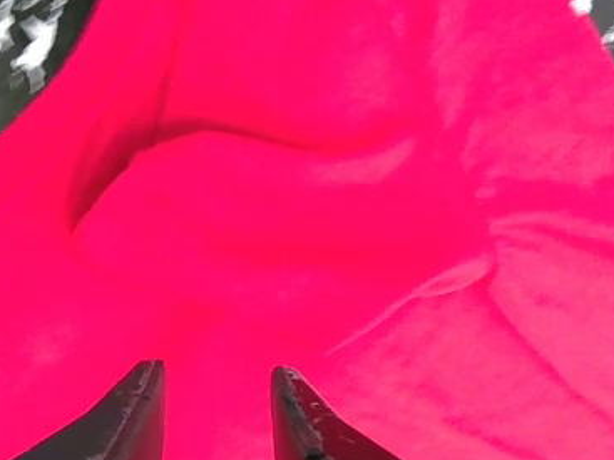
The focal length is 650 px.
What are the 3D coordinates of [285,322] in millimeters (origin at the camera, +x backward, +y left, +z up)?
(-264, 9, -38)

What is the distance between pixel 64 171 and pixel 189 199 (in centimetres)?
4.6

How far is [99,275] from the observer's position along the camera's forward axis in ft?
0.781

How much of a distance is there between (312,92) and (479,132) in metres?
0.085

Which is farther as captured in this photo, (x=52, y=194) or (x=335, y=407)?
(x=335, y=407)

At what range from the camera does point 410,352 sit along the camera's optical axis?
1.022ft

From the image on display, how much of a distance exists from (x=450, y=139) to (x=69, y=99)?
159mm

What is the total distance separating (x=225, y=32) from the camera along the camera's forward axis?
239mm

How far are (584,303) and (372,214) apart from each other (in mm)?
147

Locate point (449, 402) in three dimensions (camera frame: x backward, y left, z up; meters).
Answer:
(-0.328, -0.070, -0.086)

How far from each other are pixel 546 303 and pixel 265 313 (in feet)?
0.514

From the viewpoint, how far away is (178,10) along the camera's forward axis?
23.2 centimetres

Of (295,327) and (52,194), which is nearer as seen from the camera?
(52,194)

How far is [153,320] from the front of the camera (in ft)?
0.825

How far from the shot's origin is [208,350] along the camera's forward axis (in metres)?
0.264

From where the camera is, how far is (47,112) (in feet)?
0.728

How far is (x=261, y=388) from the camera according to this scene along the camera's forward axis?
0.279 m

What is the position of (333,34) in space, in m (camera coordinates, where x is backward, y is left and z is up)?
(-0.262, -0.009, 0.075)

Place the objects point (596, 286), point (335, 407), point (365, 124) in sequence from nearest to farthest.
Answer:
point (365, 124), point (335, 407), point (596, 286)

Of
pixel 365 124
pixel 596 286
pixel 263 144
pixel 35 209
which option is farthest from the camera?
pixel 596 286

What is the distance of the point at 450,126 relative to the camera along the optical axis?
0.293 meters

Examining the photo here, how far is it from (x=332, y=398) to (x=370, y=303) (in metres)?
0.058

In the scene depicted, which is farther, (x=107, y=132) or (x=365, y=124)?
(x=365, y=124)
